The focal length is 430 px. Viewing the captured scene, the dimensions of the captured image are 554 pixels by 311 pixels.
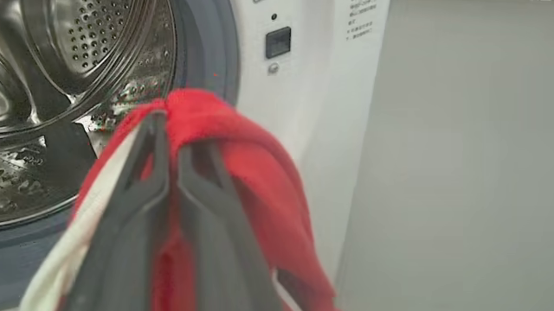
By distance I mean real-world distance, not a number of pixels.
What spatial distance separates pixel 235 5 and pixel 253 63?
56mm

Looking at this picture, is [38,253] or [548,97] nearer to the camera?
[38,253]

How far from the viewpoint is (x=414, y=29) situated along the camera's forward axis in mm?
1323

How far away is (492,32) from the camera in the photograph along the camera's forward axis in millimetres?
1312

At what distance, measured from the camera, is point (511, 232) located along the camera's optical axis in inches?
32.04

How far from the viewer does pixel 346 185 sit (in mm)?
492

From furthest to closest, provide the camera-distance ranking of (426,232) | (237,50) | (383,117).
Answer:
(383,117), (426,232), (237,50)

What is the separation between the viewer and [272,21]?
316 mm

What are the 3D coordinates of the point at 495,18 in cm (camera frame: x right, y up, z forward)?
(63.7, 41.0, 137.7)

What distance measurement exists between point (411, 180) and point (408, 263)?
0.184 m

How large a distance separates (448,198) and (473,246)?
10.2cm

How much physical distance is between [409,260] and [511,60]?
0.709m

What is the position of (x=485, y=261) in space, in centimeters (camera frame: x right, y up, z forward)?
(31.6, -16.1, 77.1)

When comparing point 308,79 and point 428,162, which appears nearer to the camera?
point 308,79

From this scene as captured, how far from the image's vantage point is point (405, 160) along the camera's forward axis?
36.80 inches

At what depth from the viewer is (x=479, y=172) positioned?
917 millimetres

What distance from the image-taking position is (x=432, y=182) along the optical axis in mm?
892

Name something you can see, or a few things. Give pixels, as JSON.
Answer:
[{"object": "red fabric", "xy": [273, 179]}]
